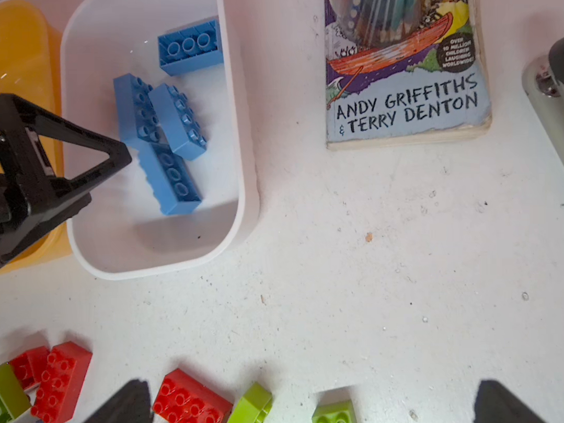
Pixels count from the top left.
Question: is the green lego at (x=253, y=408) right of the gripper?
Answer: Nope.

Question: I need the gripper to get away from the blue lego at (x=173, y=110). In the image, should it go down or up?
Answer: down

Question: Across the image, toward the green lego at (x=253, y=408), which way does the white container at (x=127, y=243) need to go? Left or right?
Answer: right

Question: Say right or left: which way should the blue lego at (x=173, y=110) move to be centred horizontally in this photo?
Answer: right

